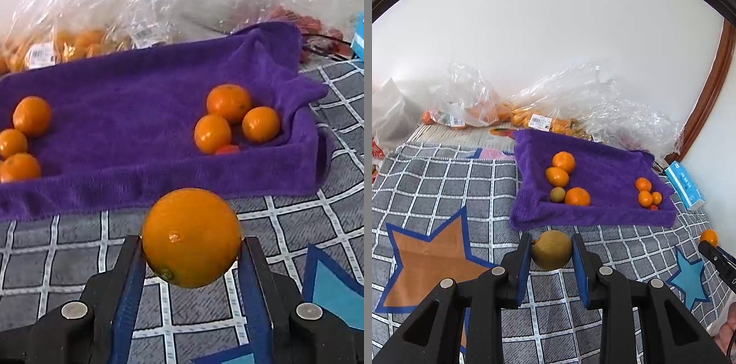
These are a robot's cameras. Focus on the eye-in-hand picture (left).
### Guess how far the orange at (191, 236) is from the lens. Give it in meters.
0.104 m

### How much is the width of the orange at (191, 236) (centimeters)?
3.3 cm

